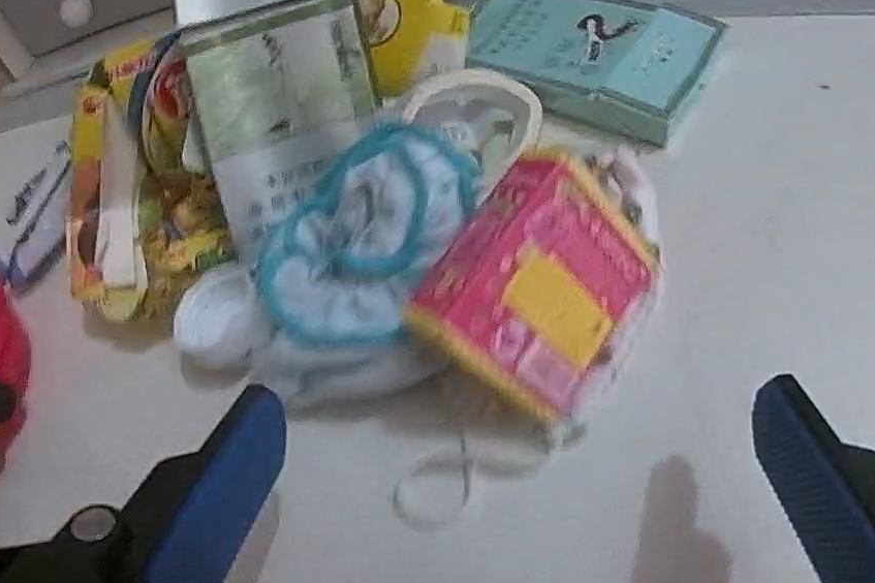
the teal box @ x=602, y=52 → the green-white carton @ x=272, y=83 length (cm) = 11
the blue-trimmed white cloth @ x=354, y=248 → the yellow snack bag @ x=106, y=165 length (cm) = 12
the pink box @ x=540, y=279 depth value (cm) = 14
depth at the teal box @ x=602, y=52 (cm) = 22
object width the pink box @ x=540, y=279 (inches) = 2
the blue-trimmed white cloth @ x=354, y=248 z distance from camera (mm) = 152
